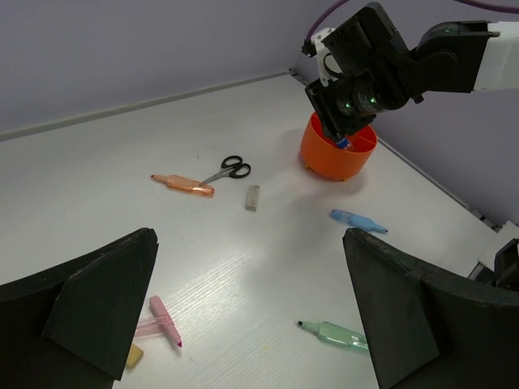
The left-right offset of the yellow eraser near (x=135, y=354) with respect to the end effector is 14.7 cm to the left.
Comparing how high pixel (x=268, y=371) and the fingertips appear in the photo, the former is lower.
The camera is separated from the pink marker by 40.7 cm.
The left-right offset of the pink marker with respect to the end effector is 12.9 cm to the left.
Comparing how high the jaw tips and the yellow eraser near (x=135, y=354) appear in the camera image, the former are higher.
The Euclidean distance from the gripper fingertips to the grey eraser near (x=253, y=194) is 44.7 cm.
